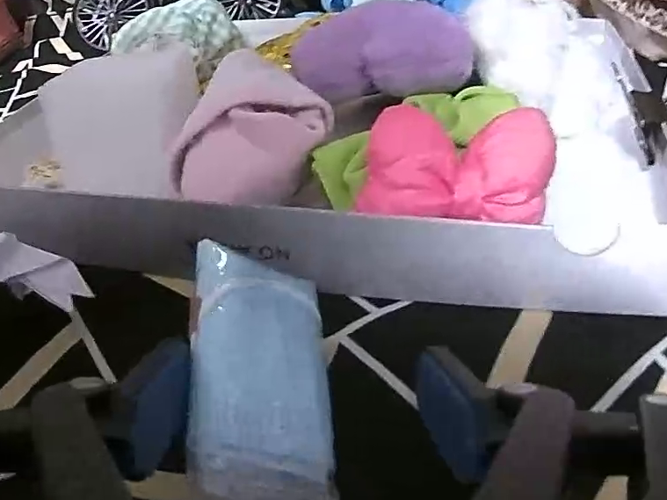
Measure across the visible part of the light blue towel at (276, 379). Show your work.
True span ≈ 2.9 cm
Opposite edges: (193, 383), (326, 378)
Span in pixels = sqrt((326 - 193)^2 + (383 - 378)^2) = 133 px
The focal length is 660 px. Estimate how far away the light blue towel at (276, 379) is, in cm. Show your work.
Distance from the camera = focal length * true span / span in pixels = 660 * 2.9 / 133 = 14.4 cm
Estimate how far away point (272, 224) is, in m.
0.211
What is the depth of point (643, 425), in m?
0.084
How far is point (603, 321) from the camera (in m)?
0.191
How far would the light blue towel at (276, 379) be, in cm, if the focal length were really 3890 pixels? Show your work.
Distance from the camera = focal length * true span / span in pixels = 3890 * 2.9 / 133 = 84.8 cm
